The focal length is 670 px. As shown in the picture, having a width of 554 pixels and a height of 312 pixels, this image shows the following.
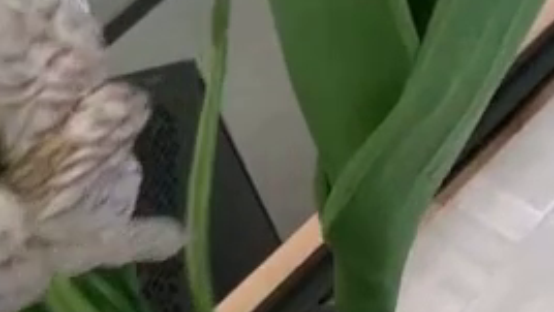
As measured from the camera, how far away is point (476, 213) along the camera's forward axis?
1.183ft

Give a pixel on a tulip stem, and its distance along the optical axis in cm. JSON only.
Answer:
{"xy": [451, 77], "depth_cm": 8.4}

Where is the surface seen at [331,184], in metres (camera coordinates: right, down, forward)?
(0.007, 0.004, 0.091)

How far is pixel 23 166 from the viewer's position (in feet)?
0.43

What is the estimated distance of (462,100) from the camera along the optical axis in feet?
0.28

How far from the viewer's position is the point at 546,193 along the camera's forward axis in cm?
35.9

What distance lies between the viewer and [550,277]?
1.084ft

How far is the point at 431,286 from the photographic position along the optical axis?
0.34m

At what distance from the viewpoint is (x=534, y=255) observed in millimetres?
340

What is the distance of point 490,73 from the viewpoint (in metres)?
0.09

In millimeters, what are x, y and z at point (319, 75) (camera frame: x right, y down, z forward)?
(5, -10, 86)

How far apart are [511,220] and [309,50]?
0.981 feet
